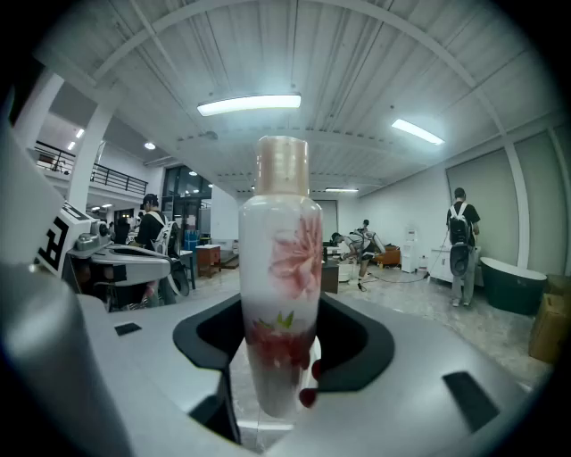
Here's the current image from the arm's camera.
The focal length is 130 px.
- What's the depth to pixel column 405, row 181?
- 3.18 meters
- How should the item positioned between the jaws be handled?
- Keep it upright and grip gently.
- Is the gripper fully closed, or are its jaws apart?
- The jaws are apart, with an object between them.
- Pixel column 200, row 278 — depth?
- 2.95 meters
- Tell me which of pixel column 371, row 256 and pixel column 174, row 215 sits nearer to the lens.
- pixel column 371, row 256
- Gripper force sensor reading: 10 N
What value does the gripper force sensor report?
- 10 N
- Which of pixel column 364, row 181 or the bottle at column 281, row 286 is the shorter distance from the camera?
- the bottle at column 281, row 286
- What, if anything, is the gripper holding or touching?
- The gripper appears to be holding a white bottle with a pink floral design.
